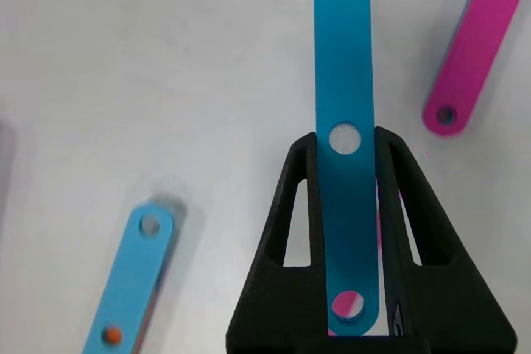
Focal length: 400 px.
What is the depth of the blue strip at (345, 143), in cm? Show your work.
True span ~ 1.8 cm
Opposite edges: (317, 145), (373, 143)
Span in pixels = sqrt((373 - 317)**2 + (145 - 143)**2) = 56 px
Depth = focal length * true span / span in pixels = 400 * 1.8 / 56 = 12.9 cm
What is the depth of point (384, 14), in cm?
18.9
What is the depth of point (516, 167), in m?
0.18
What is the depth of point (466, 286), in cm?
8.1
